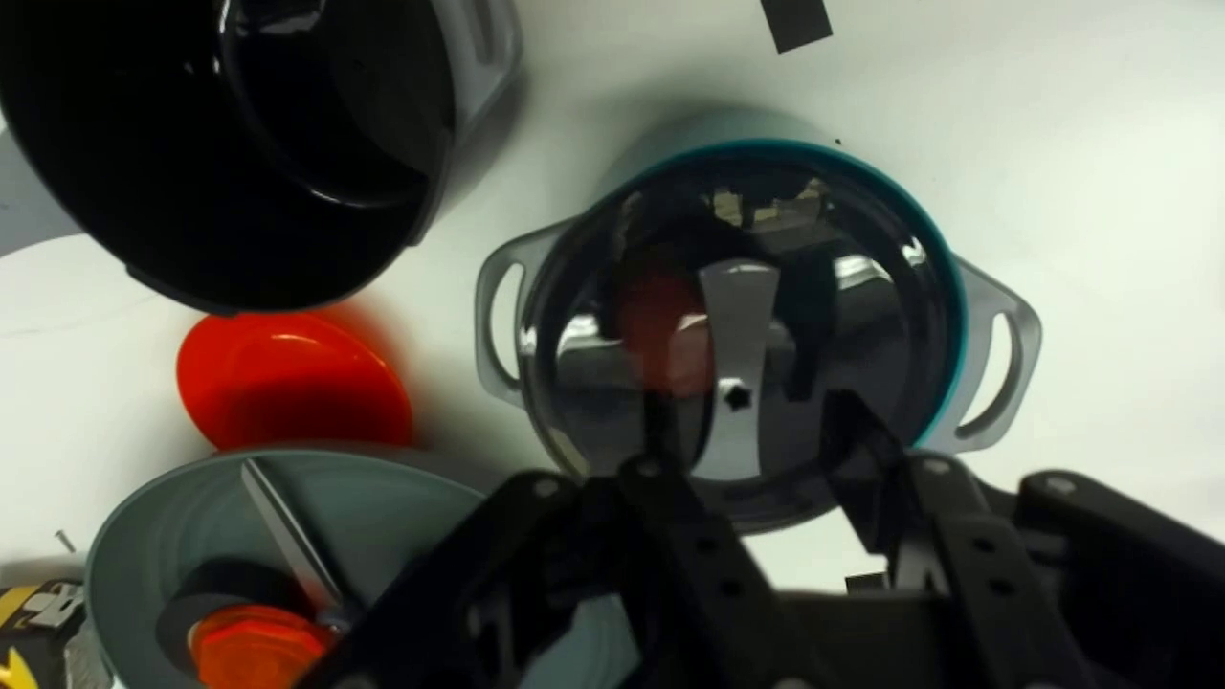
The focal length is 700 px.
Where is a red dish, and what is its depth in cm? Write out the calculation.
Position in the image: (286, 384)
Edge pixels: (176, 381), (400, 376)
Apparent size = √((400 − 176)² + (381 − 376)²) = 224 px
Physical size ≈ 9.1 cm
Depth = focal length × physical size ÷ apparent size = 700 × 9.1 ÷ 224 = 28.4 cm
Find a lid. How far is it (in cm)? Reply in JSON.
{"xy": [860, 336], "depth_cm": 17.4}
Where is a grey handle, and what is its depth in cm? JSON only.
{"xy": [738, 374], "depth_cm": 17.5}
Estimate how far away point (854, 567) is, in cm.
31.8
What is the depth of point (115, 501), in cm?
32.9
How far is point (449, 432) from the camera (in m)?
0.30
